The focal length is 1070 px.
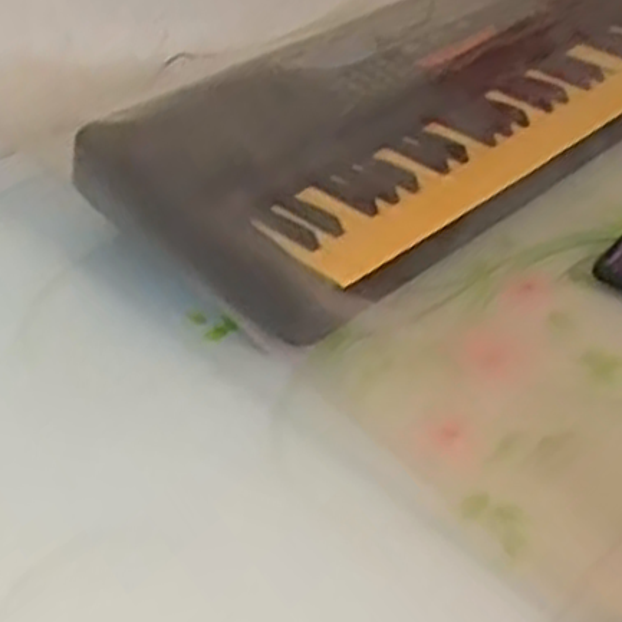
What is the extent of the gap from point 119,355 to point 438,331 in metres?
0.220

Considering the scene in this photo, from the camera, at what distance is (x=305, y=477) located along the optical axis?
2.153ft

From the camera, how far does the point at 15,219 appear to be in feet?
2.719

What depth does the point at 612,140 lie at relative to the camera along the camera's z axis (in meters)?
0.980

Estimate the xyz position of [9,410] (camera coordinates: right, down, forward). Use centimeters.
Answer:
(-19.6, 6.4, 70.5)

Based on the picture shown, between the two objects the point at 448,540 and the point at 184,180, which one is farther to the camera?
the point at 184,180

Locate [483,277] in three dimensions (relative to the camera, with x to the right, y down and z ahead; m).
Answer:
(0.126, -0.024, 0.780)

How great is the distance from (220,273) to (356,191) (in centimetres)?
13.5

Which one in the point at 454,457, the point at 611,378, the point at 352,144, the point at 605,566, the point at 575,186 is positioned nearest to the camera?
the point at 605,566

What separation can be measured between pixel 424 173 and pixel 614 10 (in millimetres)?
380

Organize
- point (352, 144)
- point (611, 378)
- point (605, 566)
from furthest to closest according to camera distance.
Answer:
point (352, 144), point (611, 378), point (605, 566)

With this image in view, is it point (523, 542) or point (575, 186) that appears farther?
point (575, 186)

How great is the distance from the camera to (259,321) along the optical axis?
0.721m

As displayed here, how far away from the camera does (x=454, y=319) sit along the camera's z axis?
75.9 centimetres

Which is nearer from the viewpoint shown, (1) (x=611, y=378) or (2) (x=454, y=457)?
(2) (x=454, y=457)

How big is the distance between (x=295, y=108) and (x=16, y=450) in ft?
1.128

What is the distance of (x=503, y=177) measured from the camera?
0.859 metres

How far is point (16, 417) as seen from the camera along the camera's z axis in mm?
702

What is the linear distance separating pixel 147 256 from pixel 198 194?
73 mm

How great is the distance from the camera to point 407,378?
27.97 inches

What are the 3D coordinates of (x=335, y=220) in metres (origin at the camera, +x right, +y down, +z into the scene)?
(0.018, -0.066, 0.777)

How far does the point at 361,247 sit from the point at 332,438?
0.158 m

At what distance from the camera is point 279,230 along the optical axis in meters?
0.755
